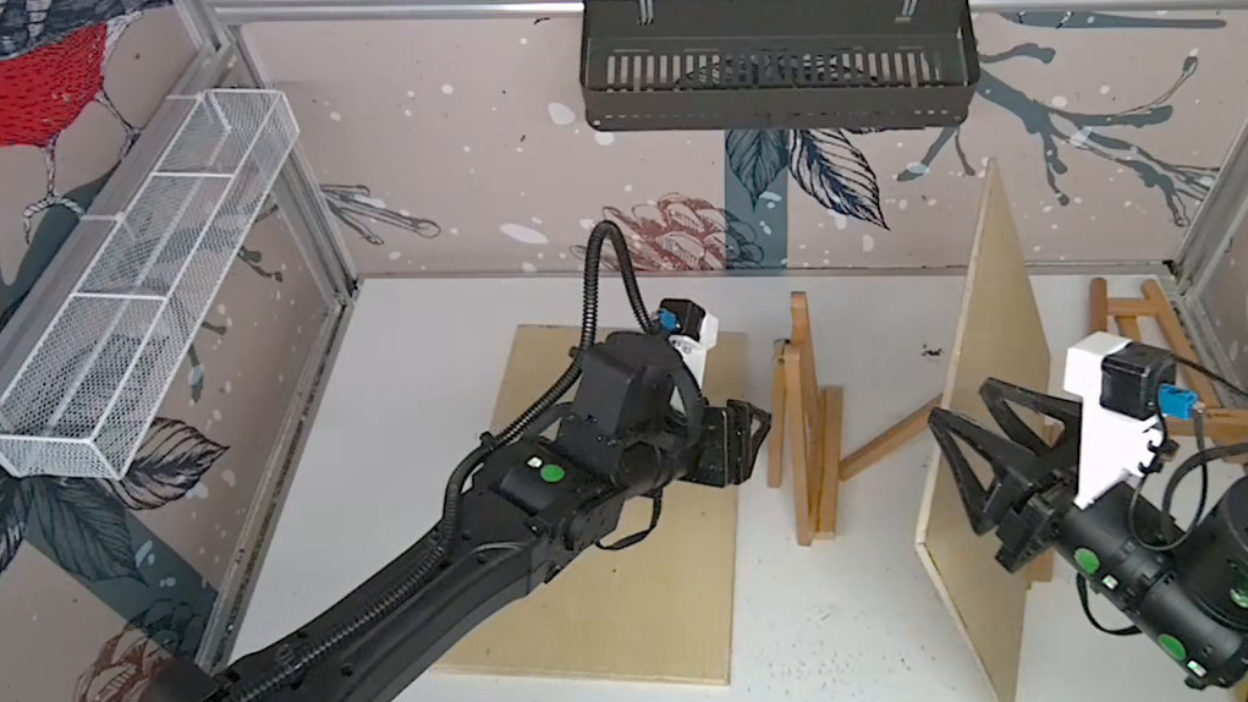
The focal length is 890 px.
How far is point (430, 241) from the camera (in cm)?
123.1
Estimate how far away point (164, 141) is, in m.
0.856
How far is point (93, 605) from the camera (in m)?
0.811
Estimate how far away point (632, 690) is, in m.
0.878
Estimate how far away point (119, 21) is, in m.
0.844
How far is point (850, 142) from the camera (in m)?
1.131
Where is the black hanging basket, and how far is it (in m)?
(863, 62), 0.954 m
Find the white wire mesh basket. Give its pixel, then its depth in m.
(80, 401), 0.711 m
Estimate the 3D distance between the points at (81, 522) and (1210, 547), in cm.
88.4
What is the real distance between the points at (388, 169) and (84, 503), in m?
0.524
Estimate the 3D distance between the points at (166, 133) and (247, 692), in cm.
65.1
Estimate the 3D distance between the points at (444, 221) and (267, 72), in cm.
27.9
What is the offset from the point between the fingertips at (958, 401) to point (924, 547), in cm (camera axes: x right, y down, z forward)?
-1.1, 10.5, 5.0
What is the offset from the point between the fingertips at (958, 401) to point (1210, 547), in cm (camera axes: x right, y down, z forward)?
7.8, 6.0, -15.5
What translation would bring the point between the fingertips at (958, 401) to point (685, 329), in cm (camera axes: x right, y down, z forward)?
-18.2, -5.0, 12.6
